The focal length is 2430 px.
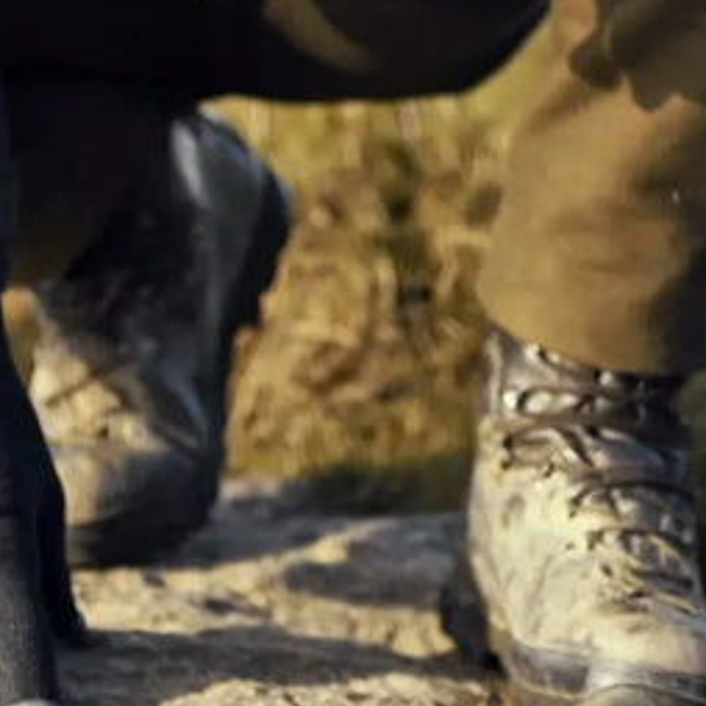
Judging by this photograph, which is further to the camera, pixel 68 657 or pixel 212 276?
pixel 212 276

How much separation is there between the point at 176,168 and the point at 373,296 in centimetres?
117

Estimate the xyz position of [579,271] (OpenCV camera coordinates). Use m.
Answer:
(0.22, -0.08, 2.38)

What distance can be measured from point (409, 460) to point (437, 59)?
1.08 metres

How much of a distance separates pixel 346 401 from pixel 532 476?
5.16 feet

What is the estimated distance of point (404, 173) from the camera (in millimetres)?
4227

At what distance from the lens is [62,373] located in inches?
117

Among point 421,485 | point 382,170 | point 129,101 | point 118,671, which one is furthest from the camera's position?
point 382,170

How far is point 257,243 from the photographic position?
3209 millimetres

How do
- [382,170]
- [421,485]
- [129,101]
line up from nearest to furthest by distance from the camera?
1. [129,101]
2. [421,485]
3. [382,170]

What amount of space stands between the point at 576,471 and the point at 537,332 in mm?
143

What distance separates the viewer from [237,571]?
9.43 feet

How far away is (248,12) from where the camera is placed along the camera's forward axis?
2691 millimetres

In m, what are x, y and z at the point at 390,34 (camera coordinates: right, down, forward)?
(0.04, -0.35, 2.69)

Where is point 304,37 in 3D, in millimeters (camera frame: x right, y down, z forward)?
(-54, -354, 2710)

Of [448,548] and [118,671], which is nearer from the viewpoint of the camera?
[118,671]

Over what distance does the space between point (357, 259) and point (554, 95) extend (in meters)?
1.74

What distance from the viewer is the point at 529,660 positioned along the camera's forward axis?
2394 mm

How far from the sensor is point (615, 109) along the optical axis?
2324 mm

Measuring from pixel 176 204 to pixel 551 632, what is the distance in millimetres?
840

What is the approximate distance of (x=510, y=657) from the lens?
2.44 m

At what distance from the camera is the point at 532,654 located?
7.84ft
